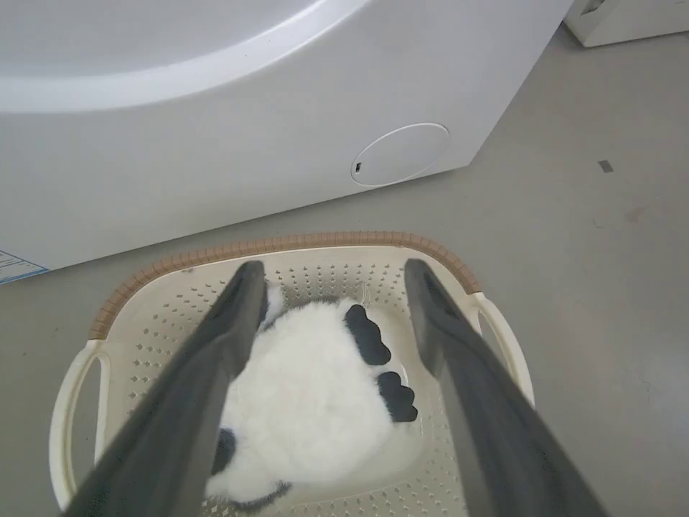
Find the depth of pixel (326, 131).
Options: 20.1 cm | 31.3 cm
31.3 cm
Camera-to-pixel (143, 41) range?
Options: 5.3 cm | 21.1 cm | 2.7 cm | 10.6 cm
21.1 cm
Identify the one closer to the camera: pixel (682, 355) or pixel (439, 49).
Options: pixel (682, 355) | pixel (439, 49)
pixel (439, 49)
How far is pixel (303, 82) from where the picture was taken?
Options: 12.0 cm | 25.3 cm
25.3 cm
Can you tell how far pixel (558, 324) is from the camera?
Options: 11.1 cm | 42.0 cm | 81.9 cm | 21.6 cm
42.0 cm
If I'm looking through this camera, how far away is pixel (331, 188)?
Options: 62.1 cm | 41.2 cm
41.2 cm
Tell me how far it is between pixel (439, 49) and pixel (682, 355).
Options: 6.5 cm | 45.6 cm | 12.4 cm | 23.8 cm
45.6 cm
